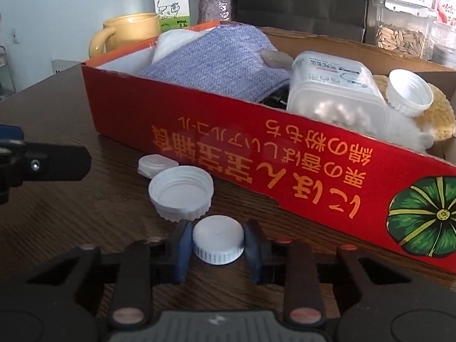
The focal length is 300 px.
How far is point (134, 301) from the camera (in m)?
0.061
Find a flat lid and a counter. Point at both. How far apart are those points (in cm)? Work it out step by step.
Flat lid: pixel (158, 166), depth ≈ 21.1 cm
Counter: pixel (63, 208), depth ≈ 19.6 cm
Gap across the image ≈ 7.6 cm
Depth gap = 21.1 − 19.6 = 1.5 cm
Straight-line distance = √(gap across the image² + depth gap²) = √(7.6² + 1.5²) = 7.7 cm
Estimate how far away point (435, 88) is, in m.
0.221
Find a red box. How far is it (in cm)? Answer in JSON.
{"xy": [299, 160], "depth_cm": 16.1}
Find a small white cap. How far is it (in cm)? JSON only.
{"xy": [218, 245], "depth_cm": 12.8}
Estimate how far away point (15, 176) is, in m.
0.108
